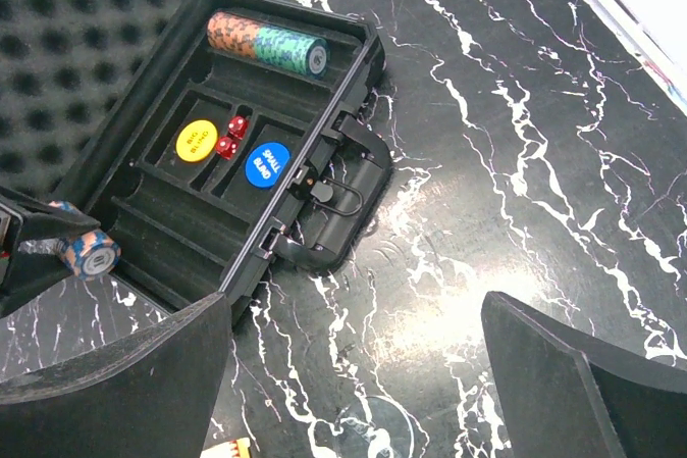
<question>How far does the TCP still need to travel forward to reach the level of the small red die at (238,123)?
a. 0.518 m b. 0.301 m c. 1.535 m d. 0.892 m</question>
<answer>b</answer>
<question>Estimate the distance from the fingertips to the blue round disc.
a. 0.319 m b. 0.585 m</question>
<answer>a</answer>
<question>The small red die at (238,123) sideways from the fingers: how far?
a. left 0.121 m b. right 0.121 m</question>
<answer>a</answer>
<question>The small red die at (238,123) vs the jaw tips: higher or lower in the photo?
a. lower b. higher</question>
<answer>b</answer>
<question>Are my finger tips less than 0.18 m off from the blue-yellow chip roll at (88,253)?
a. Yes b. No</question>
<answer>b</answer>
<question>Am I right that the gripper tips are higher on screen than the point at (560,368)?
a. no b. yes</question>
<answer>b</answer>
